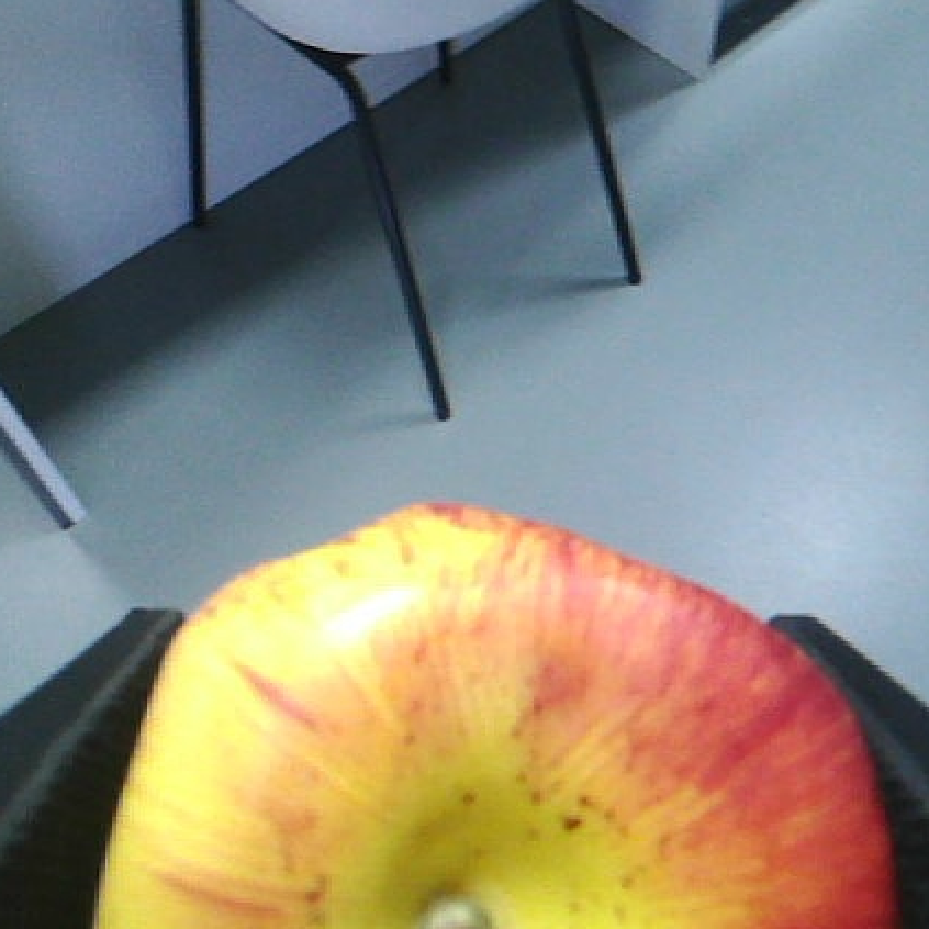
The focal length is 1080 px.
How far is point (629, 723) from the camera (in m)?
0.091
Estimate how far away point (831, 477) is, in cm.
135.7
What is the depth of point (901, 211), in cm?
160.0
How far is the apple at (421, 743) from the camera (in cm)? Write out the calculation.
Real size ≈ 6.2 cm
Endpoints: (139, 743), (862, 743)
Size in pixels = 862 − 139 = 723 px
Depth = focal length × real size ÷ size in pixels = 1080 × 6.2 ÷ 723 = 9.3 cm
